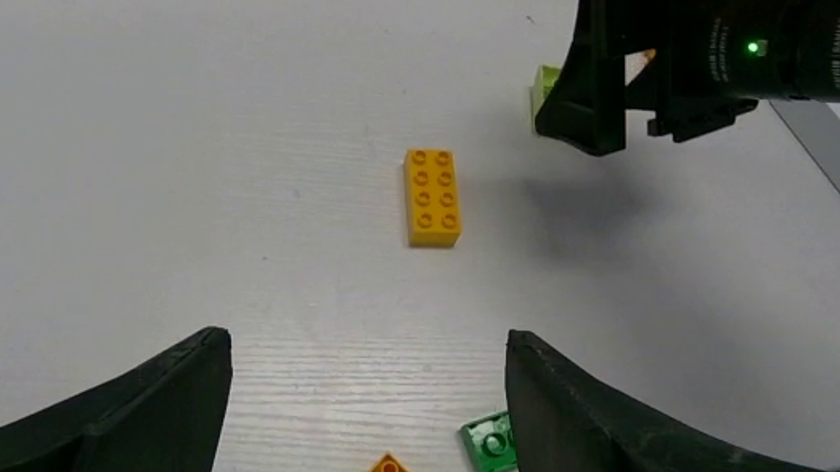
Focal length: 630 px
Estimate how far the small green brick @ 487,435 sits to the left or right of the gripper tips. Approximately 6.3cm to the right.
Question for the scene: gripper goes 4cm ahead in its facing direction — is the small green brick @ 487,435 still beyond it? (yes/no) Yes.
